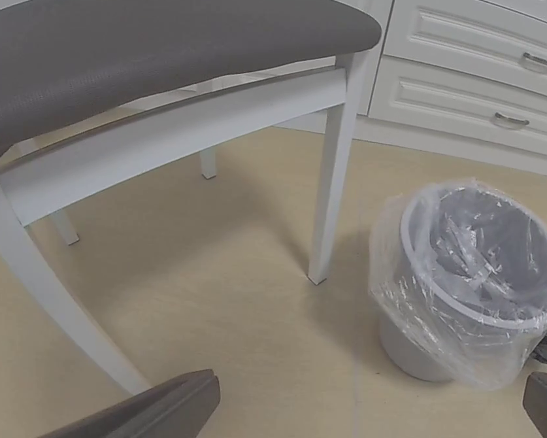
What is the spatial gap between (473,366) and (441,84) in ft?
2.320

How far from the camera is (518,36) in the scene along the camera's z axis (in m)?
0.591

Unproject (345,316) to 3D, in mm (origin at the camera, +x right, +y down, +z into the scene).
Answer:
(116, 166, 550)

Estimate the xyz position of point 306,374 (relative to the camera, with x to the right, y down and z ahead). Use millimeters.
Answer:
(41, 233, 485)

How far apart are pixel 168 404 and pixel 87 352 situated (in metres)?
0.307

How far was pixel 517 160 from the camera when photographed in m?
0.837

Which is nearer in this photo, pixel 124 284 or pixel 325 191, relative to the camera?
pixel 325 191

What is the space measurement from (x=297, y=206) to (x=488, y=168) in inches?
23.86

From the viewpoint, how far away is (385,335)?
49.0 cm

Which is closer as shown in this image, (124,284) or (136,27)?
(136,27)

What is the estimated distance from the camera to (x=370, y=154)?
89.2cm

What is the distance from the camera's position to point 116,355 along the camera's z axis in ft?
1.190

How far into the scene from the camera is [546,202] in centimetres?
75.3

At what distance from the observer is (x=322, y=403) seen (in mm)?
451

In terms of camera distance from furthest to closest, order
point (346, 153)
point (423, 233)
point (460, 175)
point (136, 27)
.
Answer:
point (460, 175)
point (346, 153)
point (423, 233)
point (136, 27)

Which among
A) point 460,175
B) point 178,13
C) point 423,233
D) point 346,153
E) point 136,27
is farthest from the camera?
point 460,175

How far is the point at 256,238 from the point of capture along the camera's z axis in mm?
677

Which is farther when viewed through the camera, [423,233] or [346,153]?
[346,153]

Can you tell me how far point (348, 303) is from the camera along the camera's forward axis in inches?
22.36

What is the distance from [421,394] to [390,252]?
261 mm

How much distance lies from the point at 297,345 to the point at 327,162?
11.40 inches

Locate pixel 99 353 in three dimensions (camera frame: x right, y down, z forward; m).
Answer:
(-0.186, 0.135, 0.334)

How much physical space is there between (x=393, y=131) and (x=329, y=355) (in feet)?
2.165
